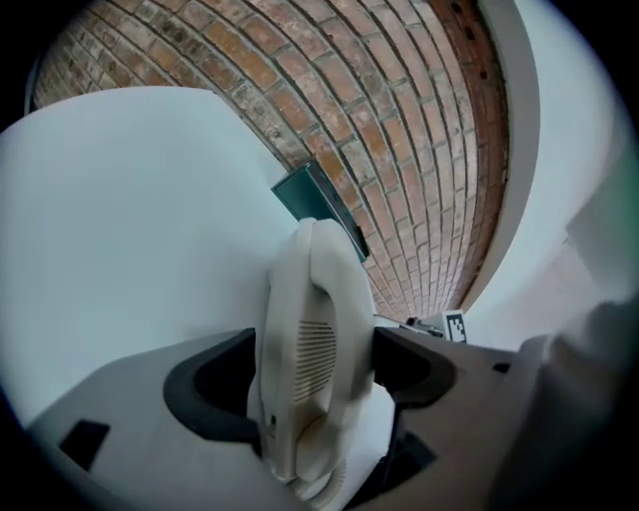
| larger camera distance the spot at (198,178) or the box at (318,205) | the box at (318,205) |
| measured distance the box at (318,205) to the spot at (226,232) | 15.9 centimetres |
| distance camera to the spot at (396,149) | 30.5 centimetres |
